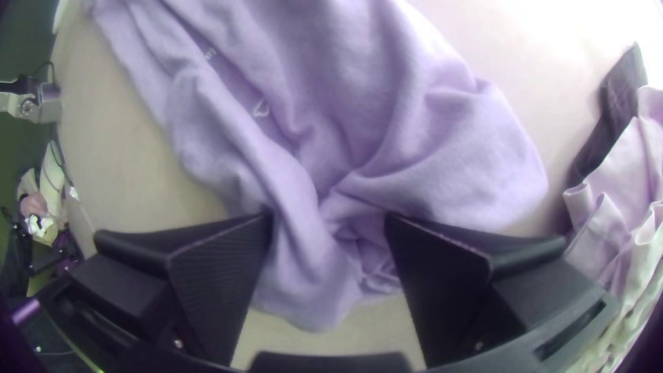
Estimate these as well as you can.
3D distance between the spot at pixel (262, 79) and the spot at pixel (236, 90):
22 millimeters
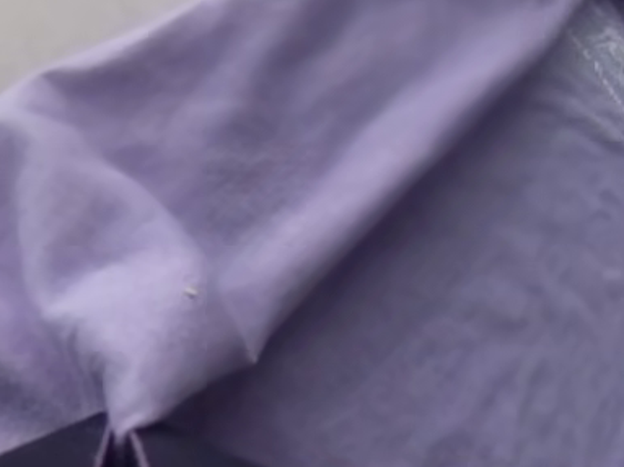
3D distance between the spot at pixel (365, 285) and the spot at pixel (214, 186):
63 millimeters
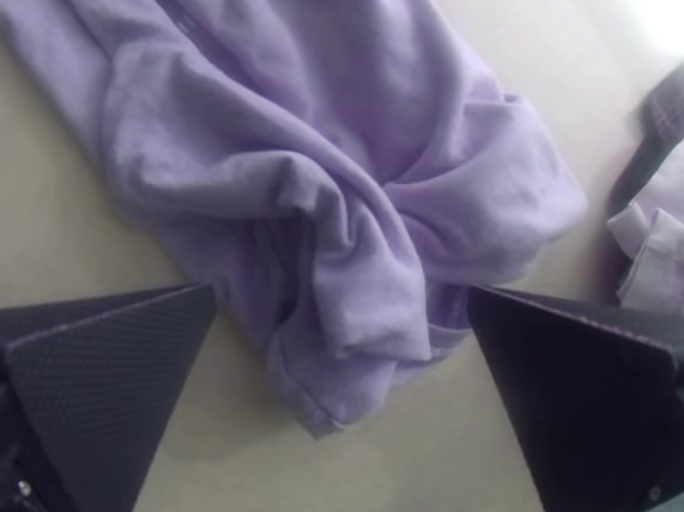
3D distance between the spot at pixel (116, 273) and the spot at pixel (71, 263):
27 millimeters
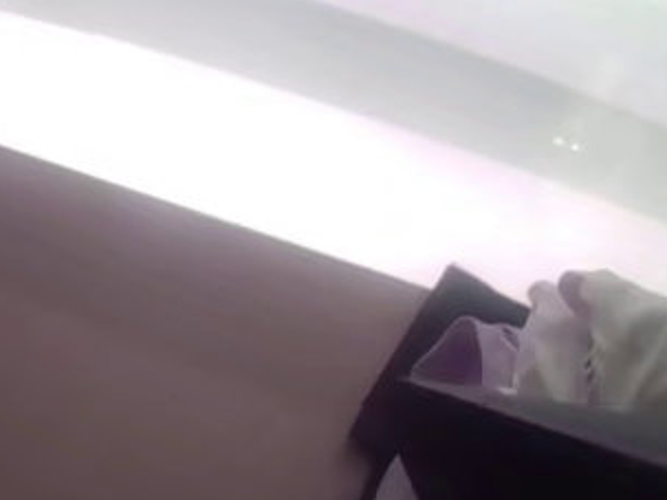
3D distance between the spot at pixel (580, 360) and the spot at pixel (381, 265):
267 millimeters
